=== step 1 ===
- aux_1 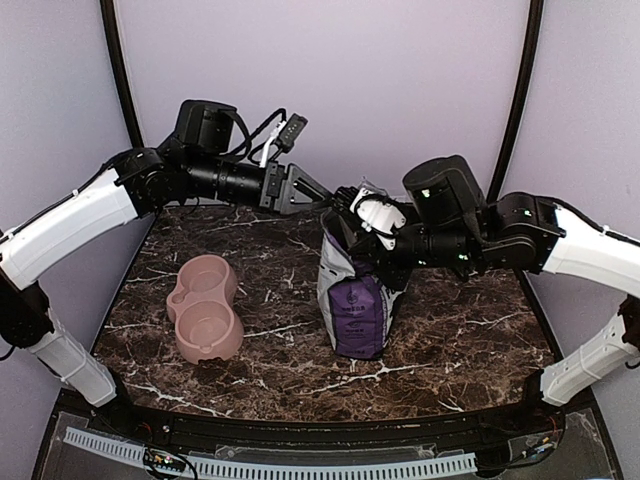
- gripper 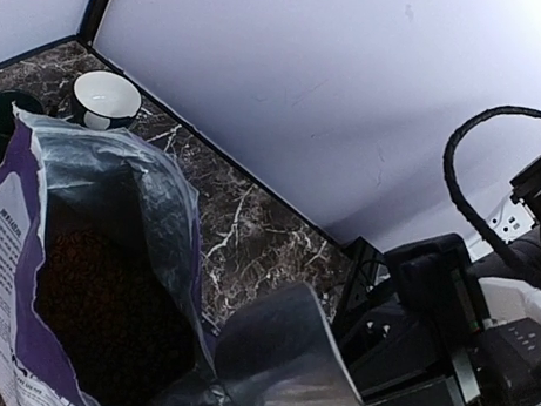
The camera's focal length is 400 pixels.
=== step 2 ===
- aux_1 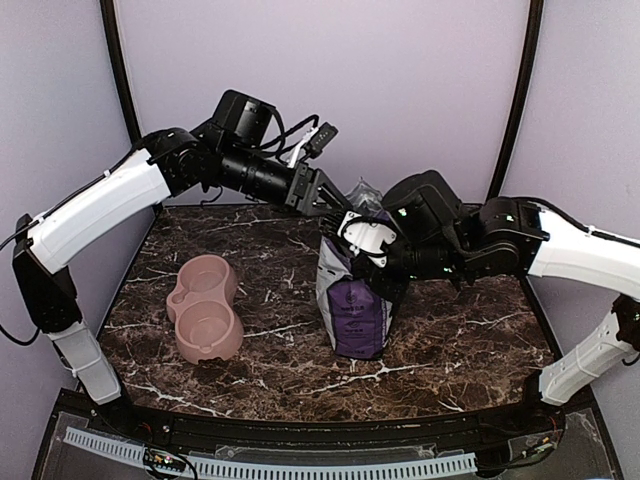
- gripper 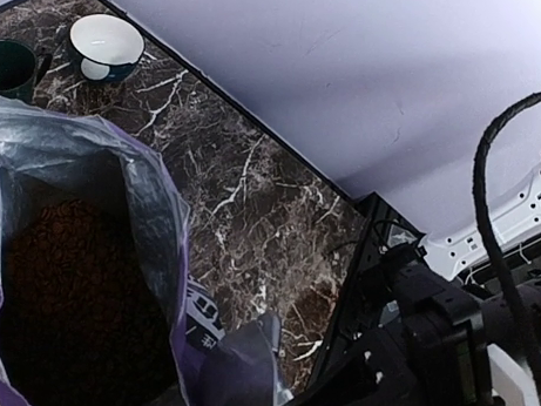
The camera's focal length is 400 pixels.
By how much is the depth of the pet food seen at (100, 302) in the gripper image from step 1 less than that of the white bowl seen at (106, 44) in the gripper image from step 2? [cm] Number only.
21.6
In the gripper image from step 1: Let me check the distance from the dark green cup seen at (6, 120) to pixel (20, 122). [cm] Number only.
38.2
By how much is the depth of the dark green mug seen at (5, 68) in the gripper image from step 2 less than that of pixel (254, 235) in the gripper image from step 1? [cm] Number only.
23.8
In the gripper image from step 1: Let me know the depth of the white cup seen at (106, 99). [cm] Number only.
57.9
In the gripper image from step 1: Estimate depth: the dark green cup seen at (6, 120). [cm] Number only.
46.3
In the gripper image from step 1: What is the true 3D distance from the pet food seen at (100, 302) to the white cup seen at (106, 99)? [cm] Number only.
38.7
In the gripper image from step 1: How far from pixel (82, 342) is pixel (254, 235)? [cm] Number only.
39.2
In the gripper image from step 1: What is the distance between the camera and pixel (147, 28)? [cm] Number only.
72.4
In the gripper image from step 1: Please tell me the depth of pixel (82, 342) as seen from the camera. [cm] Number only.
28.3
